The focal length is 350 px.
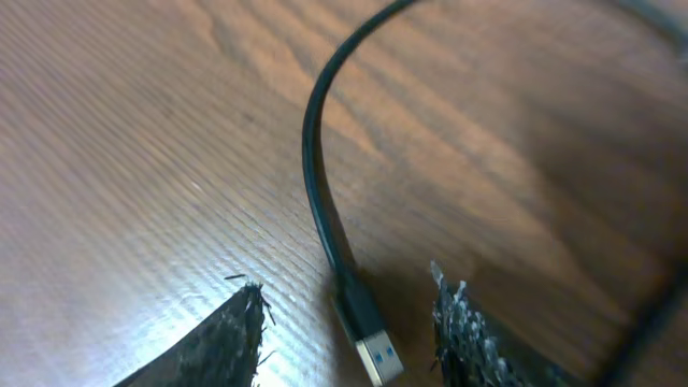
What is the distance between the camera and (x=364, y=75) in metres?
0.145

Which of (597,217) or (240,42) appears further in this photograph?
(240,42)

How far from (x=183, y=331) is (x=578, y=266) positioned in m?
0.141

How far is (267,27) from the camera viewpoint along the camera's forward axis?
157mm

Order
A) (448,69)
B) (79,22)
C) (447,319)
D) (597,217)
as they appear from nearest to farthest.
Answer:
1. (447,319)
2. (597,217)
3. (448,69)
4. (79,22)

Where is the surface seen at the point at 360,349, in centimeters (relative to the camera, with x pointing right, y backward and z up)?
(0.7, -11.6, -5.3)

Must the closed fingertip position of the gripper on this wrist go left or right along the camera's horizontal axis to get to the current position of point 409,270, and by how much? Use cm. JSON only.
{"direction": "right", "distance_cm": 2.4}

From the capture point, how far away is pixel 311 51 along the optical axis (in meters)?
0.151

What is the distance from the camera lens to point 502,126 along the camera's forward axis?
13.2 centimetres

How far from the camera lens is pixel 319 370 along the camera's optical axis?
0.119 metres

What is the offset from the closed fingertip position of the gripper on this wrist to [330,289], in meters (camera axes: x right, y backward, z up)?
(-0.003, -0.030, 0.000)

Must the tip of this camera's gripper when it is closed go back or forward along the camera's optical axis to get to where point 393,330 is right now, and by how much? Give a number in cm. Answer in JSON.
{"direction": "forward", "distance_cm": 2.5}

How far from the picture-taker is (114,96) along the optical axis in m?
0.158

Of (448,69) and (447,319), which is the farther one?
(448,69)

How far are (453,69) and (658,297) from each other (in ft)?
0.347

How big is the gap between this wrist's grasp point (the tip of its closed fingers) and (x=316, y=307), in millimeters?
31

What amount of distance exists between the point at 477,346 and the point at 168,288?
112mm

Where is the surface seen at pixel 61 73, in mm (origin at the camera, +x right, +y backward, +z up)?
(-133, -165, 56)

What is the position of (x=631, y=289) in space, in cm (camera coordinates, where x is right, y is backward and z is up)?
(9.6, -11.4, -3.2)

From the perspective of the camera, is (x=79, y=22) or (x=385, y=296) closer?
(x=385, y=296)

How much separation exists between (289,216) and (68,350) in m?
0.098

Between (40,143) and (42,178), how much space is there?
0.70 inches

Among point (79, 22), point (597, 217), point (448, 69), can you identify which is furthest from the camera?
point (79, 22)

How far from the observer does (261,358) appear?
0.399 ft

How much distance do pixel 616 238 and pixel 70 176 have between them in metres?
0.215

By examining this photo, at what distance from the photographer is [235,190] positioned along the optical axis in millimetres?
139

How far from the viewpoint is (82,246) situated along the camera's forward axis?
0.141 m
